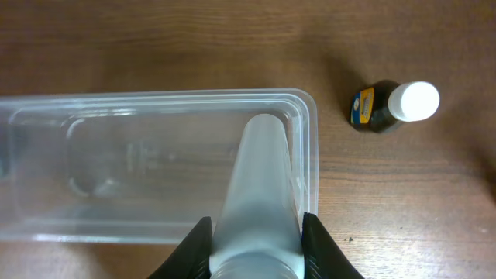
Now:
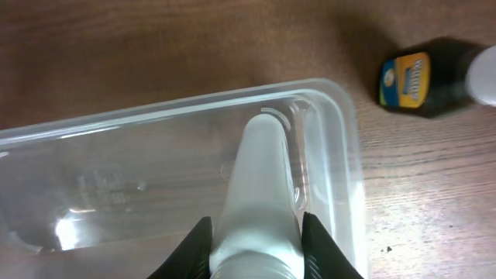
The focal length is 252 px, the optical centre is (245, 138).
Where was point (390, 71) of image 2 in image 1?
[357, 100]
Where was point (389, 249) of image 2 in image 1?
[351, 239]
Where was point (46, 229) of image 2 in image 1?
[95, 180]
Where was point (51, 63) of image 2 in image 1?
[129, 64]
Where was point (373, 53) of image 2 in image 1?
[350, 87]
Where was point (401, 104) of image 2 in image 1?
[360, 121]
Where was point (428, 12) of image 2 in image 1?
[390, 65]
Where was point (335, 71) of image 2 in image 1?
[322, 96]
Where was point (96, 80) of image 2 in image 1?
[156, 79]
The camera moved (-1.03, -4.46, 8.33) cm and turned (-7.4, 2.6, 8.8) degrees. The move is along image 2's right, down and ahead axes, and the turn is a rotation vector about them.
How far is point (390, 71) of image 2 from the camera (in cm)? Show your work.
Same point in image 1: (357, 100)
Lens distortion: small
Without the rotation = (357, 100) rotated by (7.4, -2.6, -8.8) degrees = (337, 51)
Shift in x = 337 - 390 = -53 px
Pixels from centre = 337 - 245 = 92 px
Depth = (focal length * move right - pixels from centre * move ahead) / shift = (252 * (-1.03) - 92 * 8.33) / (-53) = (-259.56 - 766.36) / (-53) = -1025.92 / (-53) = 19.4 cm
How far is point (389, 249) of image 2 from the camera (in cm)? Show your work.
Same point in image 1: (351, 239)
Lens distortion: small
Without the rotation = (351, 239) rotated by (7.4, -2.6, -8.8) degrees = (345, 186)
Shift in y = 186 - 249 = -63 px
Pixels from centre = 186 - 138 = 48 px
Depth = (focal length * move down - pixels from centre * move ahead) / shift = (252 * (-4.46) - 48 * 8.33) / (-63) = (-1123.92 - 399.84) / (-63) = -1523.76 / (-63) = 24.2 cm
